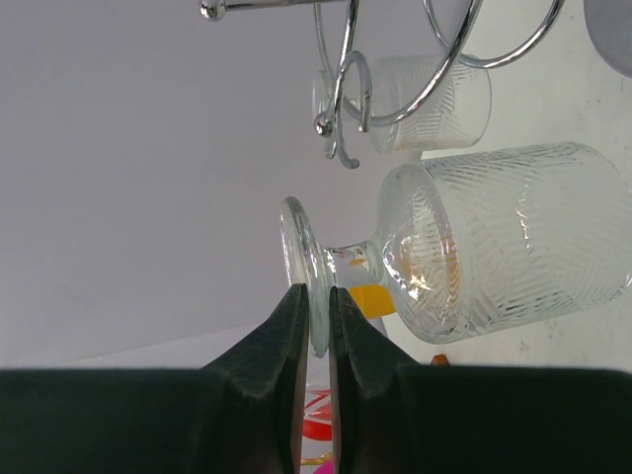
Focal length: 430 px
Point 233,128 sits 609 mm from the camera.
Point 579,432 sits 30 mm from the camera.
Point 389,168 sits 748 mm from the camera.
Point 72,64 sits 494 mm from the camera.
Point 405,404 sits 36 mm from the camera.
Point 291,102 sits 596 mm from the camera.
